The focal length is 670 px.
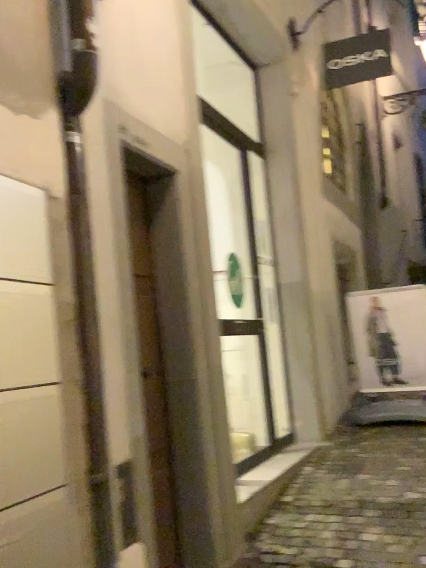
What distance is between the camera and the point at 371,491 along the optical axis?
397 cm

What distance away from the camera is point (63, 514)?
2038mm

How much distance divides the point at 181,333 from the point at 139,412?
77 centimetres

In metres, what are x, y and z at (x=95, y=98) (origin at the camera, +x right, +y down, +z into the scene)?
(-0.44, -0.69, 2.50)

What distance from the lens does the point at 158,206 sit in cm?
331

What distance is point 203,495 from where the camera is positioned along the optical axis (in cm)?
319

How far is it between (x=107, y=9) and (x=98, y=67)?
29 centimetres

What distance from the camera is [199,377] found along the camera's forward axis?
3.30 metres

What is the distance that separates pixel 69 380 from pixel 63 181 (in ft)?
2.20

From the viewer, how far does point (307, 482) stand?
425 cm

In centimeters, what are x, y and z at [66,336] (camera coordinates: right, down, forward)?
(-48, 17, 218)

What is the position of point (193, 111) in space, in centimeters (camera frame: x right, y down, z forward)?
(-10, -89, 352)

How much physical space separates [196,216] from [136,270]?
69cm

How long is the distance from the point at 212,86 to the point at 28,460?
3520mm

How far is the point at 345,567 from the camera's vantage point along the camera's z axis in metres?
3.01

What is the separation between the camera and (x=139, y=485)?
8.14 ft

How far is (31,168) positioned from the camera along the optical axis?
2.09 metres

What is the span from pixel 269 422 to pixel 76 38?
3254mm
